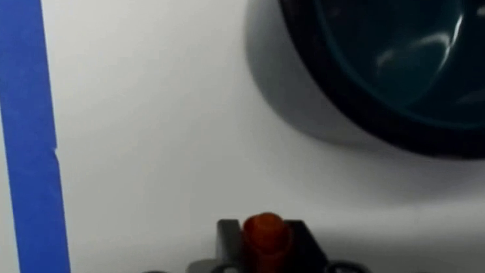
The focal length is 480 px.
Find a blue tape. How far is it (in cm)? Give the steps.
Location: (34, 216)
Edges: (7, 156), (55, 150)
Size in the image = √((55 - 7)² + (156 - 150)²) = 48 px
Real size ≈ 2.2 cm
Depth = focal length · real size / size in the image = 480 · 2.2 / 48 = 22.0 cm
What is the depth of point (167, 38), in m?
0.210
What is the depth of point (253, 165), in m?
0.216
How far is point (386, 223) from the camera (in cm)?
21.8
